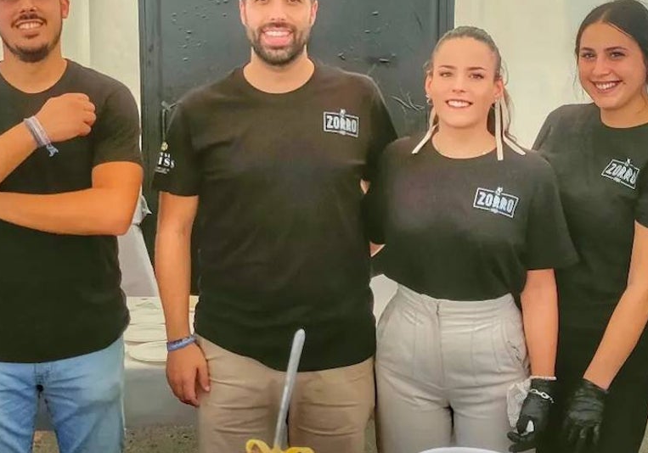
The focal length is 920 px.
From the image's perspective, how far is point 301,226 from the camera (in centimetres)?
172

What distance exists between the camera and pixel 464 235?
1.70 m

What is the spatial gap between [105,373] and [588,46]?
114cm

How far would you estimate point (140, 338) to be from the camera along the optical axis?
180 cm

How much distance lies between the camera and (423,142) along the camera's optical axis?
174 cm

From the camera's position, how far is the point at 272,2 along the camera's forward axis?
1.76 meters

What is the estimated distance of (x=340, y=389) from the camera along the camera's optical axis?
1765 mm

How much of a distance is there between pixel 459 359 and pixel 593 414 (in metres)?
0.32

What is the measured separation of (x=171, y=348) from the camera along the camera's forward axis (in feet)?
5.79

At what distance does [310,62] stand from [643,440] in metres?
0.99

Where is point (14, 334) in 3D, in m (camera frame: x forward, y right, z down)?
(1.71, -0.59, 0.21)

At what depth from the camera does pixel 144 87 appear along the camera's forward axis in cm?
180

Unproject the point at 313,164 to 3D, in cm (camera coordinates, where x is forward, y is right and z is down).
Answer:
(171, -2, -11)

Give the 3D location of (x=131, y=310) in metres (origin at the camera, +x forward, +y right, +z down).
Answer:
(1.79, -0.38, 0.17)

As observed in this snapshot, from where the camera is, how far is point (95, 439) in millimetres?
1803

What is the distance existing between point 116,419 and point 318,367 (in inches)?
16.8

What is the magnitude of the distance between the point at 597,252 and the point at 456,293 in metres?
0.28

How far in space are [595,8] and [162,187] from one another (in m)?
0.91
